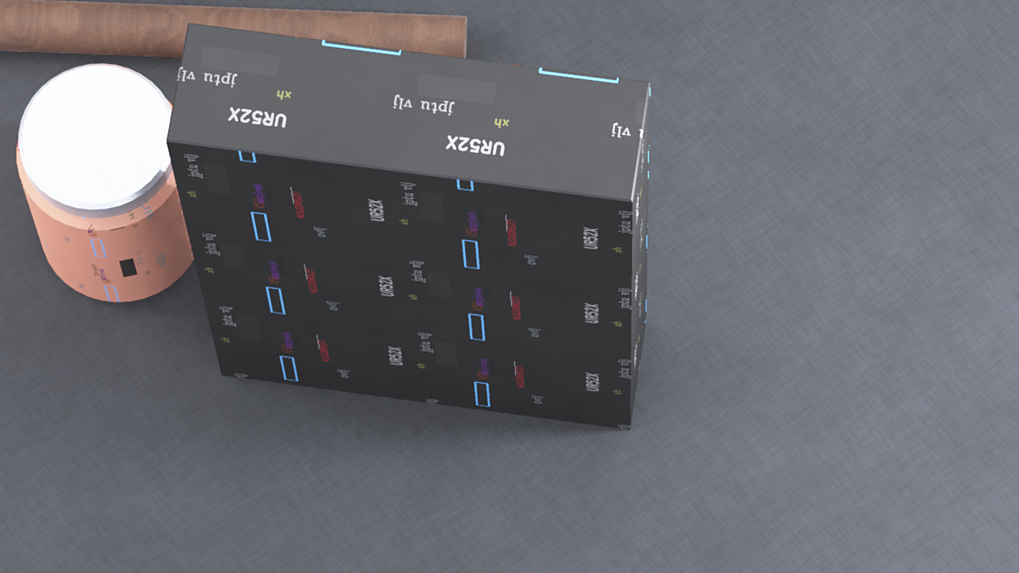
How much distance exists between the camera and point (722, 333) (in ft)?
7.101

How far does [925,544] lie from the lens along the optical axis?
2.126m

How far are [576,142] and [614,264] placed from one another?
8.0 centimetres

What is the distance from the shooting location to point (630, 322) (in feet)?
6.602

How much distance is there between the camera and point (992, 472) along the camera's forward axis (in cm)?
213.8

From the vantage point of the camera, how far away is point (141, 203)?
81.77 inches

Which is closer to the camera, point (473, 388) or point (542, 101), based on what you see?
point (542, 101)

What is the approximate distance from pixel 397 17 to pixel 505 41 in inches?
2.20

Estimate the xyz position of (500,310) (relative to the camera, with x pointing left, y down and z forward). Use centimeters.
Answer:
(0.4, 1.1, 202.2)

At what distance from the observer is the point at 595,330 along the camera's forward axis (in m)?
2.028

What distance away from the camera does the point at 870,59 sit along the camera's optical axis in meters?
2.212

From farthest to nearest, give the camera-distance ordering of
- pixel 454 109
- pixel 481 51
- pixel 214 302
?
pixel 481 51 → pixel 214 302 → pixel 454 109

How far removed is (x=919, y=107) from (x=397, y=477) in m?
0.308

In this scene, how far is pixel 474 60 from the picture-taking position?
1.901 metres

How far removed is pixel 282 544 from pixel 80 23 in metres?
0.272

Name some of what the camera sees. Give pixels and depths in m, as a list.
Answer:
- jar (103, 183): 2.069 m

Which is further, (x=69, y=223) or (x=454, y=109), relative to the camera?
(x=69, y=223)

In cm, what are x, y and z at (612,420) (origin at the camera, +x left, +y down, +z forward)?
(-4.8, 6.2, 213.9)
